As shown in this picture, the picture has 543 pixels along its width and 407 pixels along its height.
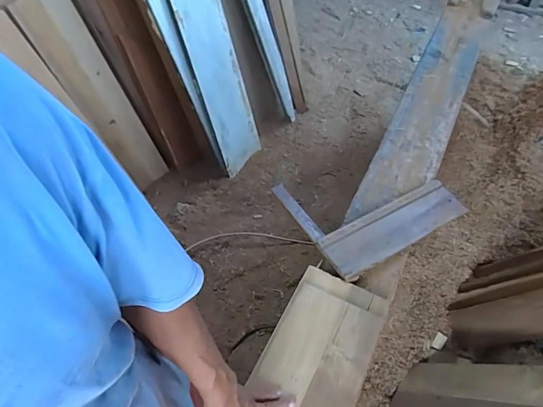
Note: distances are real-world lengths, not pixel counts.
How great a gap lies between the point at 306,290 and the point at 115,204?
1.787 feet

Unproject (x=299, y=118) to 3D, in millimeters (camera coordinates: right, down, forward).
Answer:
(159, -441, 2109)

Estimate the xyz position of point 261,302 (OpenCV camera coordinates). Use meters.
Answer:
(-0.032, 0.383, 1.455)

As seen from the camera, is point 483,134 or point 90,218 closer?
point 90,218

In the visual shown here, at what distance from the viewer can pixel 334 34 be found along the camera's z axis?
8.708ft

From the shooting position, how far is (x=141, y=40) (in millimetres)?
1526

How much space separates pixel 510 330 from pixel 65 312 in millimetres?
1034

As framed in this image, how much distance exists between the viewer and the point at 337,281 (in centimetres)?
80.1

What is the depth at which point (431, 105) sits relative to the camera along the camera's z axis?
1.198 m

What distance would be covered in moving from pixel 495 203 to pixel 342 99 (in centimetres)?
117.2

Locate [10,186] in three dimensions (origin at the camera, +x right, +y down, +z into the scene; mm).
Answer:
(-135, -7, 223)

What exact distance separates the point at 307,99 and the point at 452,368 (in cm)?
159.5

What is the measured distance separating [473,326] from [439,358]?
138mm

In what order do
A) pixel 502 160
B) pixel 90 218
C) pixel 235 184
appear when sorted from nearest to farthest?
pixel 90 218, pixel 502 160, pixel 235 184

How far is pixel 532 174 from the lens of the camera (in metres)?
1.213

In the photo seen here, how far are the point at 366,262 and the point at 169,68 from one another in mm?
1124

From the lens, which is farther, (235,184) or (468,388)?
(235,184)

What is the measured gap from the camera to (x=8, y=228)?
0.225 m

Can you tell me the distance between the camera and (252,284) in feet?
4.911

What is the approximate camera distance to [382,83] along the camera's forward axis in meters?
2.369

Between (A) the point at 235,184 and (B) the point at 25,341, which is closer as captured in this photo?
(B) the point at 25,341

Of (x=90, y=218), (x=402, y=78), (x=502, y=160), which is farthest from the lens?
(x=402, y=78)

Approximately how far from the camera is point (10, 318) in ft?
0.739
